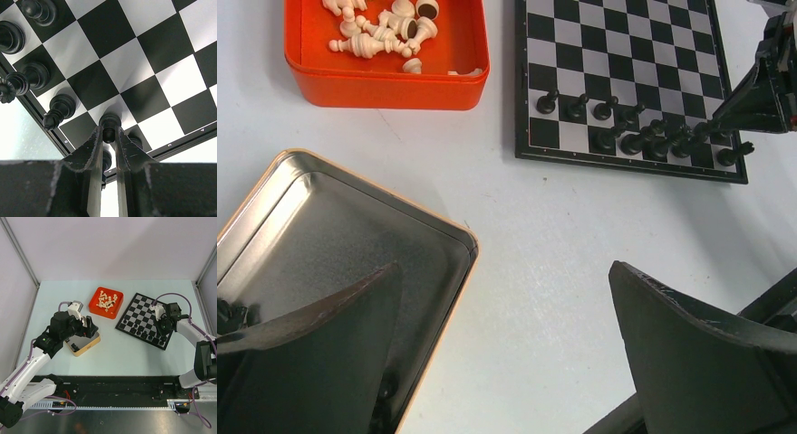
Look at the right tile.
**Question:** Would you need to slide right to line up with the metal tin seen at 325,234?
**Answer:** No.

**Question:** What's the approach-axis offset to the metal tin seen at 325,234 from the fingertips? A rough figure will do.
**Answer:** 0.11m.

